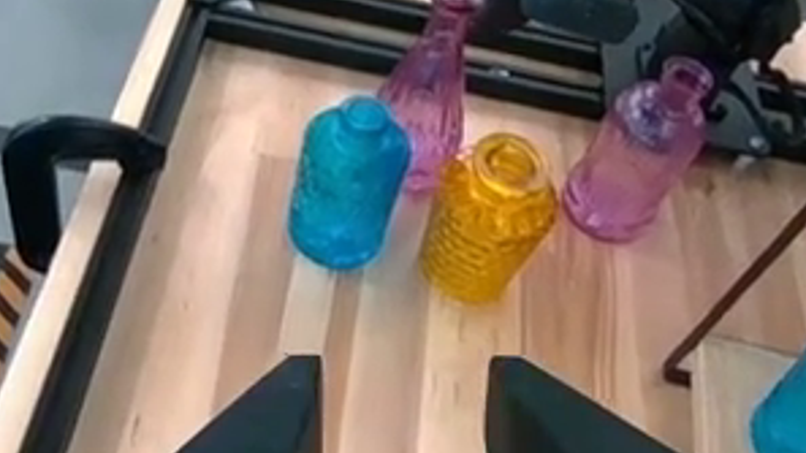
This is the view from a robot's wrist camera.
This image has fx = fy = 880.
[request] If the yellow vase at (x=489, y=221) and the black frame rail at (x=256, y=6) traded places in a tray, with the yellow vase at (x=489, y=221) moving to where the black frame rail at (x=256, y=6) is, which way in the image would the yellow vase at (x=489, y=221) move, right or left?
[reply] Left
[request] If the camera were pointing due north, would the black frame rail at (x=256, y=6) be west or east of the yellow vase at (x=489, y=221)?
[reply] West
